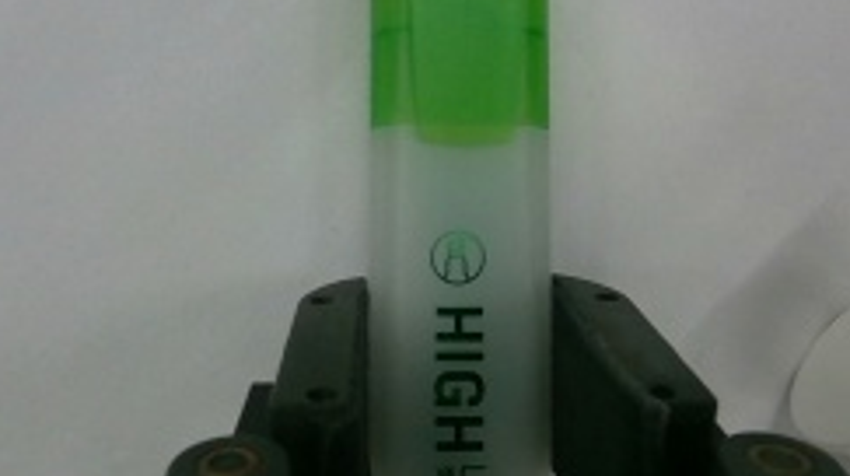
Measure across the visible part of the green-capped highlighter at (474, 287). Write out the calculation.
Real span ≈ 2.0 cm
Opposite edges: (372, 287), (547, 287)
Apparent span = 547 - 372 = 175 px
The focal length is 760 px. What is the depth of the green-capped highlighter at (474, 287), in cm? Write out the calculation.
Distance = focal length × real span / apparent span = 760 × 2.0 / 175 = 8.7 cm
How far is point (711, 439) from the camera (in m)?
0.069
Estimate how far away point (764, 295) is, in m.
0.114
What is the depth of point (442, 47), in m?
0.083
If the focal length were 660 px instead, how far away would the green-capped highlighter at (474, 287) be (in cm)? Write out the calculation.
Distance = focal length × real span / apparent span = 660 × 2.0 / 175 = 7.5 cm
